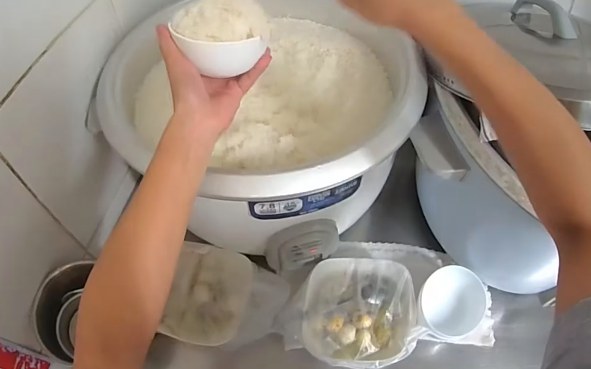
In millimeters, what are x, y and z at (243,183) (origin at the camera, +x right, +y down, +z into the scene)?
(-54, -1, 391)

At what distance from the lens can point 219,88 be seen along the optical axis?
0.38 metres

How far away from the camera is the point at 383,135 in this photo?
0.41 meters

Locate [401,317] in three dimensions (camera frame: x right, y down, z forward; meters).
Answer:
(0.158, 0.190, 0.508)

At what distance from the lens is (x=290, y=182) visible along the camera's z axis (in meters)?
0.39

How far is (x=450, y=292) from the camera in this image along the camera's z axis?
1.751 ft

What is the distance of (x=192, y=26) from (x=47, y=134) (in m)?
0.27

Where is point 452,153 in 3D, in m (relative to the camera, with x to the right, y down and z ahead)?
(0.203, -0.036, 0.455)

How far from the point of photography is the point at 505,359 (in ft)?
1.62

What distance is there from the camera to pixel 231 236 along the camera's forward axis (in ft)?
1.76

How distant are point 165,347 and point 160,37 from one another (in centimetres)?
47.9

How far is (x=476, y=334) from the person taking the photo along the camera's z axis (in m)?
0.53

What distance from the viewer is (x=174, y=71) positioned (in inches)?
13.07

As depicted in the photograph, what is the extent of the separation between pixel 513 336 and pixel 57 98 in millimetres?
782

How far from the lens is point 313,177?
388 millimetres
